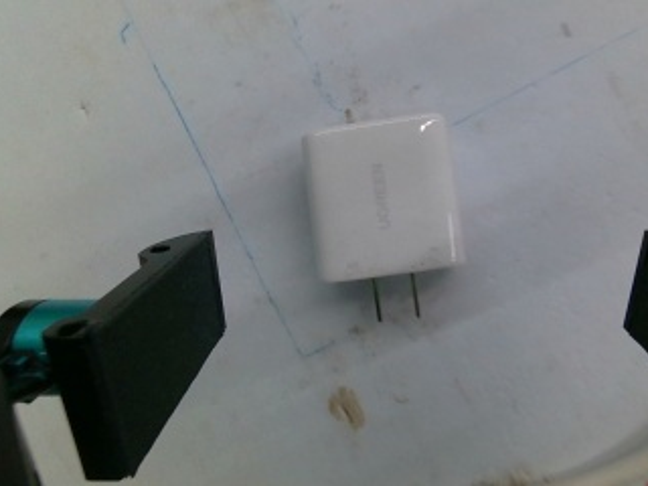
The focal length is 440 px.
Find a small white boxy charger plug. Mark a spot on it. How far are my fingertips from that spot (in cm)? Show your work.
Where the fingertips would meet: pixel (422, 272), depth ≈ 11.4 cm
Small white boxy charger plug: pixel (379, 167), depth ≈ 13.7 cm
Ahead = object depth - fingertip depth = 13.7 - 11.4 = 2.3 cm
Right of the fingertips ≈ -1.1 cm
Down from the fingertips ≈ -3.1 cm
Total distance = sqrt(ahead^2 + right^2 + down^2) = sqrt(2.3^2 + (-1.1)^2 + (-3.1)^2) = 4.0 cm
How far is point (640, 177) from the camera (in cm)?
15.9
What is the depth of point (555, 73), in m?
0.16
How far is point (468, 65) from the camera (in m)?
0.16
